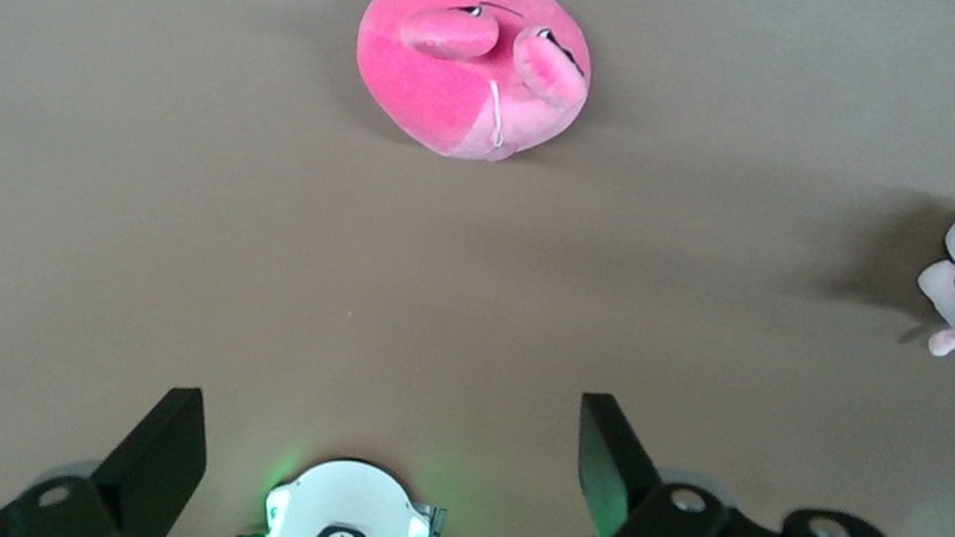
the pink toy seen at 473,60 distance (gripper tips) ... 0.31 m
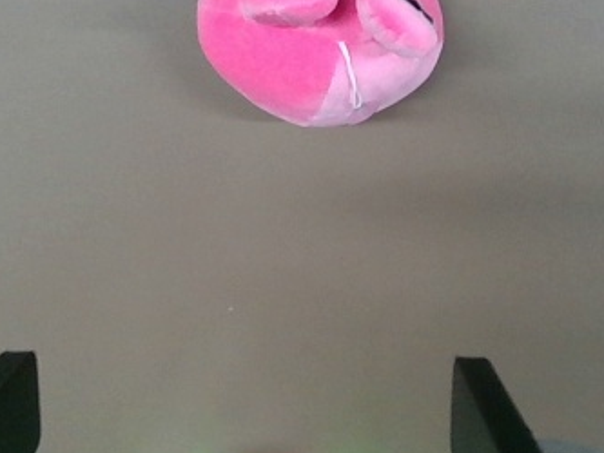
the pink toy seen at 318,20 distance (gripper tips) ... 0.33 m
